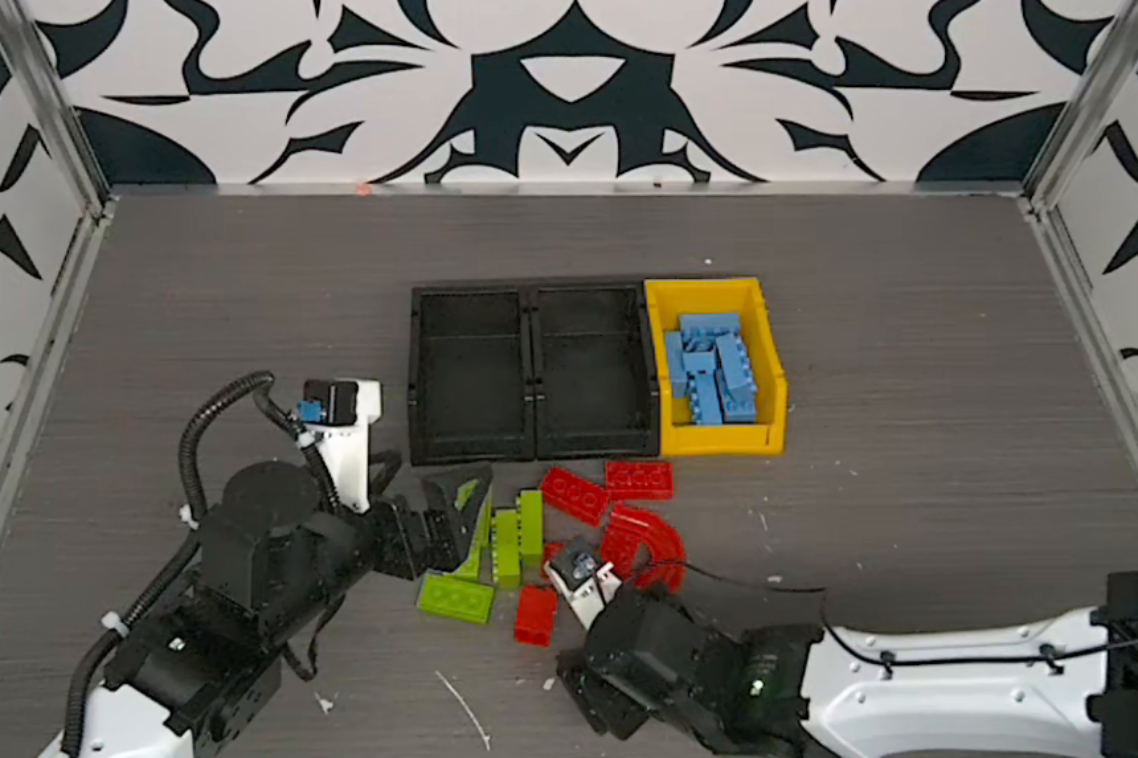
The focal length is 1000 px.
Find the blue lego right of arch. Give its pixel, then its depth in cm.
(737, 401), 102.4 cm
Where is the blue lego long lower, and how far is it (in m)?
(694, 365), 1.029 m
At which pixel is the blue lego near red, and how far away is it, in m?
(732, 364), 1.016 m
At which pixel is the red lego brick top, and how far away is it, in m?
(625, 480), 0.973 m
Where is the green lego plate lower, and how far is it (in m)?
(446, 597), 0.907 m
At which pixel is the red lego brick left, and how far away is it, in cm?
(564, 491), 96.2 cm
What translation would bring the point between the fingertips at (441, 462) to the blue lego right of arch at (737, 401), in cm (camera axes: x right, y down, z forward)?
28.3, -2.4, 23.5
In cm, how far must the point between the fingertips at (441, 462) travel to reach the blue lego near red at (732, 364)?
36.2
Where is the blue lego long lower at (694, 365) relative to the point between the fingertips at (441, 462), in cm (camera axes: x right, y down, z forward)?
23.9, -6.0, 23.9
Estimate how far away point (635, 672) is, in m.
0.649
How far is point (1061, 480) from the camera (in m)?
1.002
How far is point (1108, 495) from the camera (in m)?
1.028
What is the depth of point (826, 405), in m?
1.047
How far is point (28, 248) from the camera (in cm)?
113.9
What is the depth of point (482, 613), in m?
0.897
